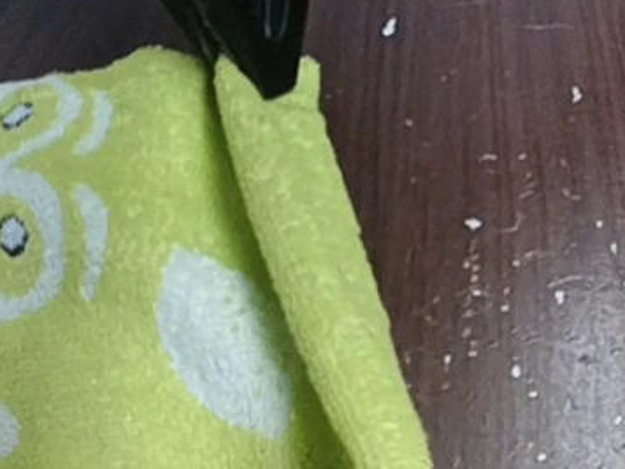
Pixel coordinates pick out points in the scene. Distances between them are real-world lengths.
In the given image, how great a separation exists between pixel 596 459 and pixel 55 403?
0.12 metres

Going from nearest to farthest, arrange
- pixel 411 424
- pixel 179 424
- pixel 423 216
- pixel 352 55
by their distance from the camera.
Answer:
pixel 411 424, pixel 179 424, pixel 423 216, pixel 352 55

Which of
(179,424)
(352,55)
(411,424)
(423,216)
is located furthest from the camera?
(352,55)

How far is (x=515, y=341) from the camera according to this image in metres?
0.13

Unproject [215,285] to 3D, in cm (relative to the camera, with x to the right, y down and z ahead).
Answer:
(-2.0, 1.1, 12.2)

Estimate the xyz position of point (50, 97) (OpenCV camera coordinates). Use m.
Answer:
(-0.071, -0.035, 0.145)

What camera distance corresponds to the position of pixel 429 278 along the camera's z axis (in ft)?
0.46

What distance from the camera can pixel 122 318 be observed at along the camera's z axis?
0.394ft

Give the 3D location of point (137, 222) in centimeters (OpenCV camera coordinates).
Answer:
(-3.9, -0.2, 12.8)

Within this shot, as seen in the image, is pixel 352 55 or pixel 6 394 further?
pixel 352 55

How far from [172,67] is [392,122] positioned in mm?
63

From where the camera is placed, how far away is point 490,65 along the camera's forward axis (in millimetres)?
176

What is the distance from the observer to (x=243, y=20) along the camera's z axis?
0.14m

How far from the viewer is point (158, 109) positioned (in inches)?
5.50

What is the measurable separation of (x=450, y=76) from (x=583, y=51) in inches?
2.07

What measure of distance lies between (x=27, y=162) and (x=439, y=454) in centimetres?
11.9

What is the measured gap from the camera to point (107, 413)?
11.1 centimetres

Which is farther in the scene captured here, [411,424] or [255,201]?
[255,201]

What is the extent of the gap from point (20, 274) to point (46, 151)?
32 mm

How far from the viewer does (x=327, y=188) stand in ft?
0.43

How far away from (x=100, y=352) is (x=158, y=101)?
2.44 inches

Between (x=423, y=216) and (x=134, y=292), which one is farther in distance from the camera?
(x=423, y=216)

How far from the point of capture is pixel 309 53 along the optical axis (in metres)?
0.18
